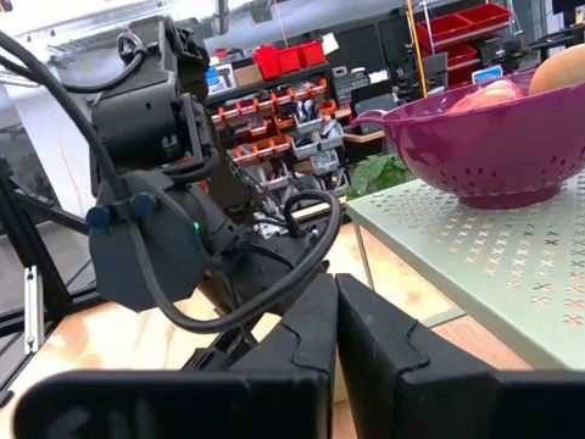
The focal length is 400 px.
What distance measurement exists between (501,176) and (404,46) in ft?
16.032

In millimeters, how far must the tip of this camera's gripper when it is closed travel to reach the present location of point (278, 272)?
166

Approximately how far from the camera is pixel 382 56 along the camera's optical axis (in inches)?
179.24

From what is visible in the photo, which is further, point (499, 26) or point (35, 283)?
point (499, 26)

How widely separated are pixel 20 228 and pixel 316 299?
74.4cm

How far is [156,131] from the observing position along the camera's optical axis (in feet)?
0.885

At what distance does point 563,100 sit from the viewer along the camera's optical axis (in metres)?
0.191

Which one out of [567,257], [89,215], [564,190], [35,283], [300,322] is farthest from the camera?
[35,283]

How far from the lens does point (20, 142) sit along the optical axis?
4554 millimetres

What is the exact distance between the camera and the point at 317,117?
7.501 ft

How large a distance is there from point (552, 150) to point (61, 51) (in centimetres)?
530.9

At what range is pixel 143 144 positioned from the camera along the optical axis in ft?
0.884

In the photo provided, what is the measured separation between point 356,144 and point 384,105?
0.279 meters

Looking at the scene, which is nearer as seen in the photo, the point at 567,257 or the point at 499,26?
the point at 567,257

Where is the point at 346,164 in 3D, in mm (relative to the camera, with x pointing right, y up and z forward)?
(333, 340, 2431)

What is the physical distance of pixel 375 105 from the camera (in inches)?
92.08

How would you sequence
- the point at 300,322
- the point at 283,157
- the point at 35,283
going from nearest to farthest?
the point at 300,322 < the point at 35,283 < the point at 283,157

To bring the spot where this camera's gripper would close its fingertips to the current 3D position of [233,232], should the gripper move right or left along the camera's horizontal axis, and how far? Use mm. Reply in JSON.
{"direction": "left", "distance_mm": 57}

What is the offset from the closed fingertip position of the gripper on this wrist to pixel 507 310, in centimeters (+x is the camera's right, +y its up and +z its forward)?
(7.7, -1.8, 5.0)

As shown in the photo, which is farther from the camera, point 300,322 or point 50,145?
point 50,145

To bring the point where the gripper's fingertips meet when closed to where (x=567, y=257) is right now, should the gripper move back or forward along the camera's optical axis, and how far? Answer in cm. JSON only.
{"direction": "forward", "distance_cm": 7.2}

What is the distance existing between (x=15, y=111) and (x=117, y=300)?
5.400m

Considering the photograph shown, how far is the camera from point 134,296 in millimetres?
222

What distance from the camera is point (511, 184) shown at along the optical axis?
0.229 m

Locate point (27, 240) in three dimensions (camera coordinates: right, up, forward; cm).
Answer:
(-45.4, -3.7, 67.1)

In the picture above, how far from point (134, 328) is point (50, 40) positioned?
15.206ft

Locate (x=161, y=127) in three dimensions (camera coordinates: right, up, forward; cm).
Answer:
(-9.0, 6.3, 27.0)
